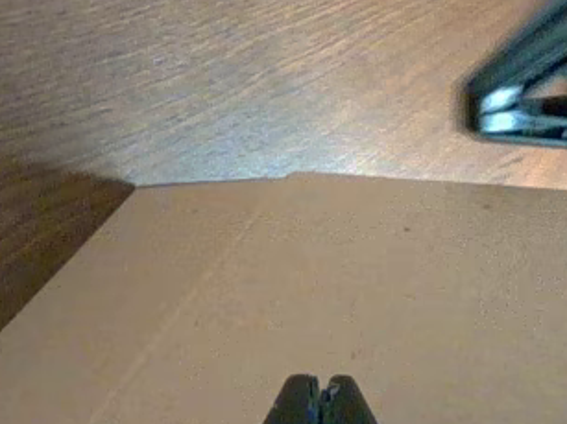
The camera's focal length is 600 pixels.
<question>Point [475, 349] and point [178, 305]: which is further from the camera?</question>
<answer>point [178, 305]</answer>
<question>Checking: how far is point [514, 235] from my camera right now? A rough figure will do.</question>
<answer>14 centimeters</answer>
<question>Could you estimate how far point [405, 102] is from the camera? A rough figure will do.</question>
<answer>41 centimeters</answer>
